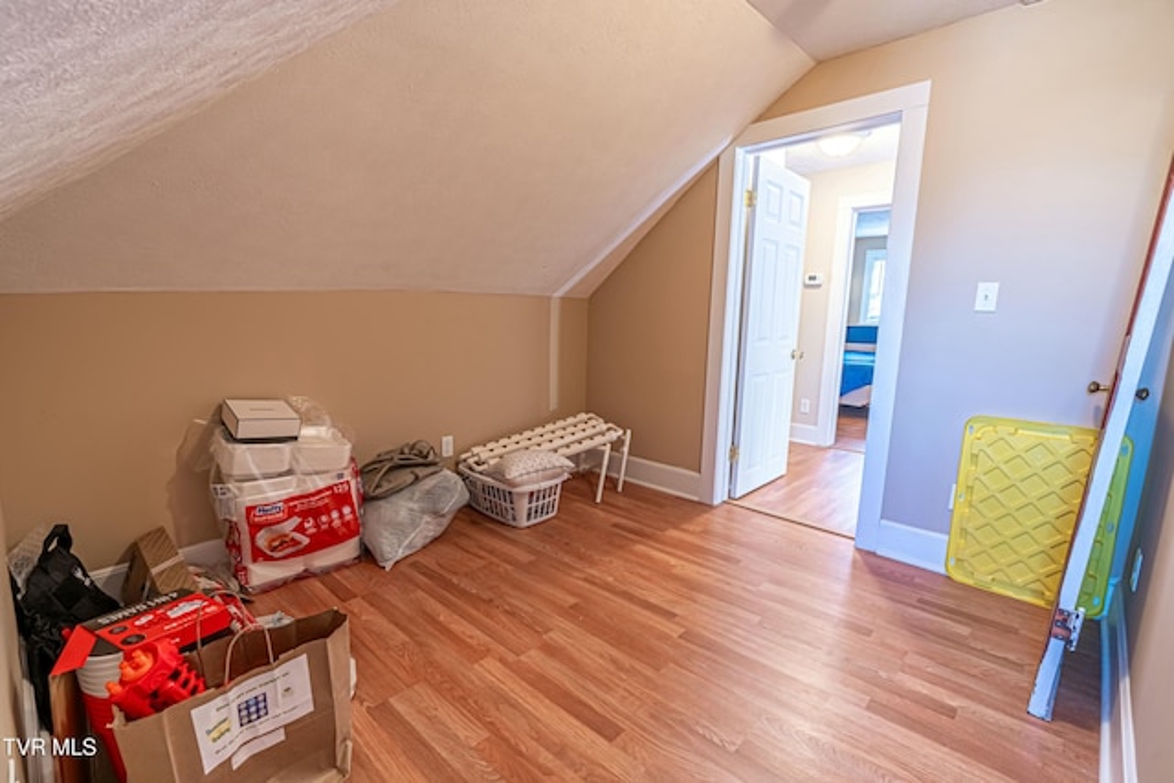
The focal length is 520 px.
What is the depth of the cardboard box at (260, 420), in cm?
200.2
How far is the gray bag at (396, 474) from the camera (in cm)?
242.0
